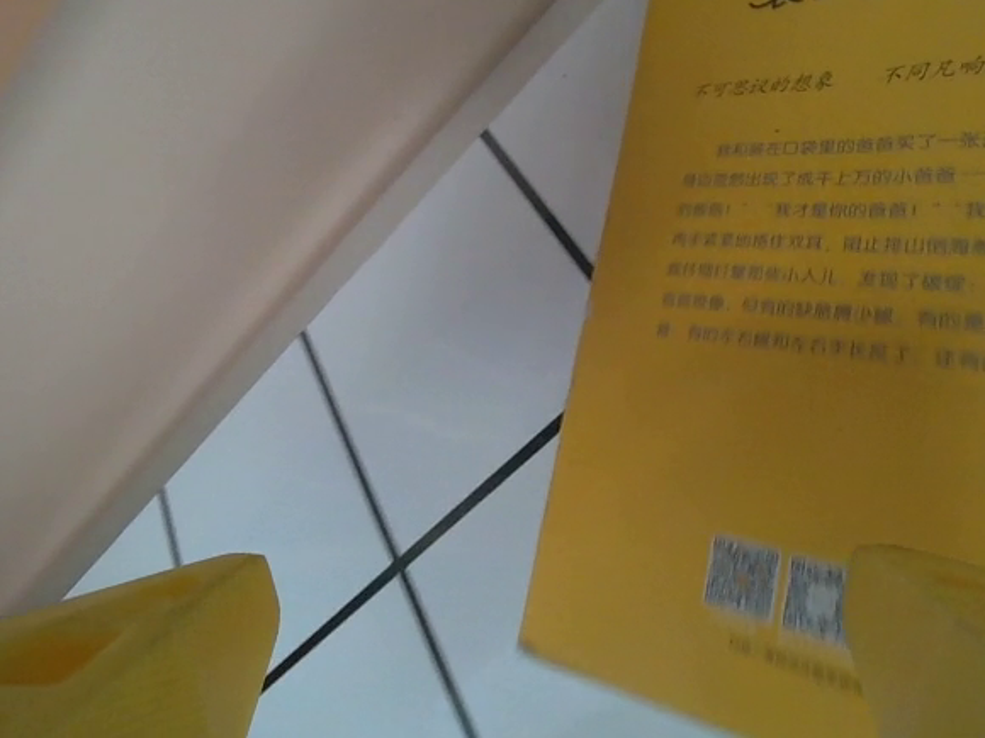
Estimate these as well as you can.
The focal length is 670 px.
Q: Is the yellow book at column 816, row 348 rightward of where the gripper currently is?
a: No
b: Yes
A: b
Q: How much does the wrist need to advance for the fingertips to be even with the yellow book at column 816, row 348?
a: 5 cm
b: 8 cm
c: 4 cm
A: a
Q: Gripper frame: the yellow book at column 816, row 348's up/down offset from the tool axis? A rough figure will do.
A: up by 1 cm
